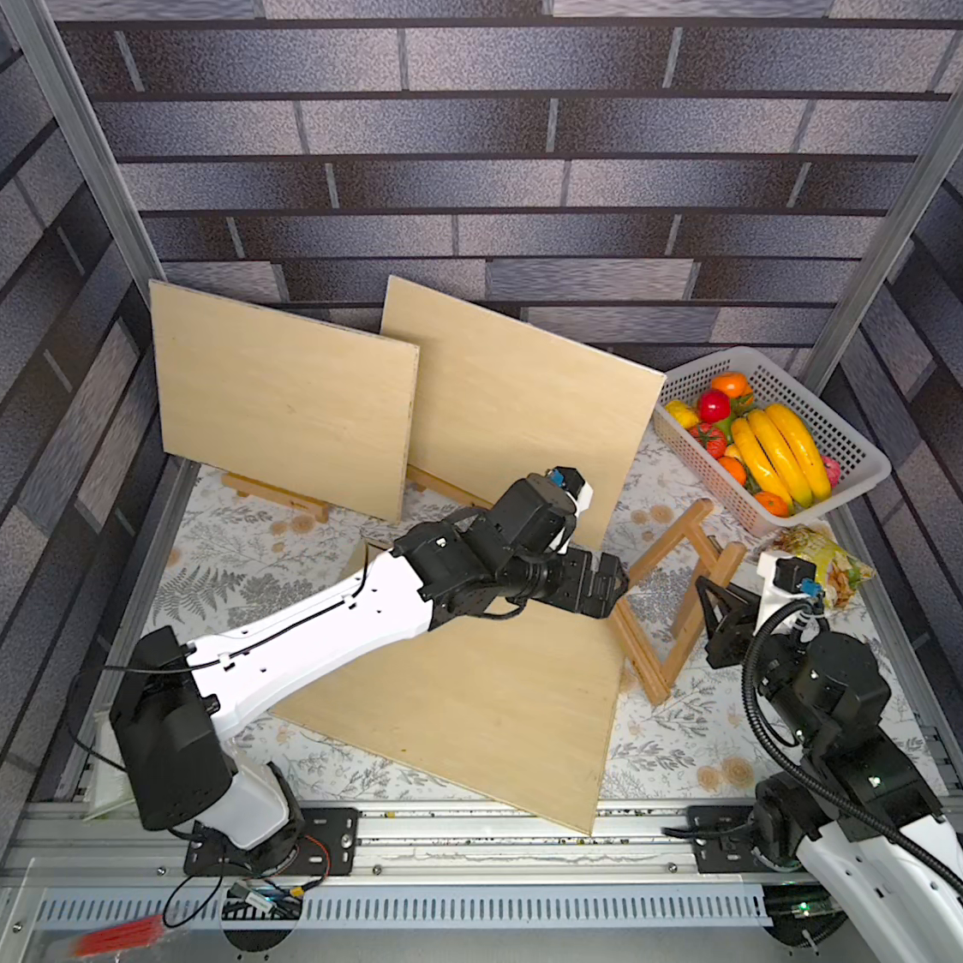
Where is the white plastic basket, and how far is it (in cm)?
(761, 440), 105.3 cm
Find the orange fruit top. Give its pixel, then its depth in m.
(735, 385), 1.130 m
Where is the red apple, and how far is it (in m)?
(714, 403), 1.071 m
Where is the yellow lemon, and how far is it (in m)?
(678, 407), 1.125 m
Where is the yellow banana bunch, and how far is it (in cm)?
(777, 445), 103.5 cm
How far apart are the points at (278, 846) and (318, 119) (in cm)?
90.4
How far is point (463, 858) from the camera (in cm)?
74.9
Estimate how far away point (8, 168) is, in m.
0.740
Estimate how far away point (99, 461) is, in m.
0.927
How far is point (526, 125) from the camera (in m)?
0.882
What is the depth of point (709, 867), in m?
0.740
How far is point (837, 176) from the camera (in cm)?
93.5
